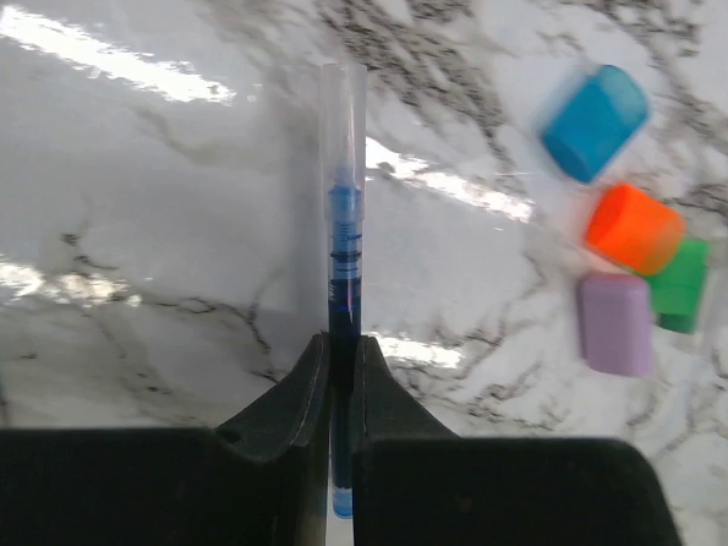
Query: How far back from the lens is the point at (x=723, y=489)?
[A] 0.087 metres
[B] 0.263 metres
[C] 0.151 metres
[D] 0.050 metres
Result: B
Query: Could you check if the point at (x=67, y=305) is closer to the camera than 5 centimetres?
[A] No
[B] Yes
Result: A
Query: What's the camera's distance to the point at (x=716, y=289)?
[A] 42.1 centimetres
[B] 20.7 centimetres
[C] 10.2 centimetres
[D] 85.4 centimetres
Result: B
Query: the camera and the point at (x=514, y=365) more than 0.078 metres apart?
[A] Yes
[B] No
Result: A
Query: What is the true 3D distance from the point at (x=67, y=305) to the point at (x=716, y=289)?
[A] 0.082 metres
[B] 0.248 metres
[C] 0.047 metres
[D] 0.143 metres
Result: B
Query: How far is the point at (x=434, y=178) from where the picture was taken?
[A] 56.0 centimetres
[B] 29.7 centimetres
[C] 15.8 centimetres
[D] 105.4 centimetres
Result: C
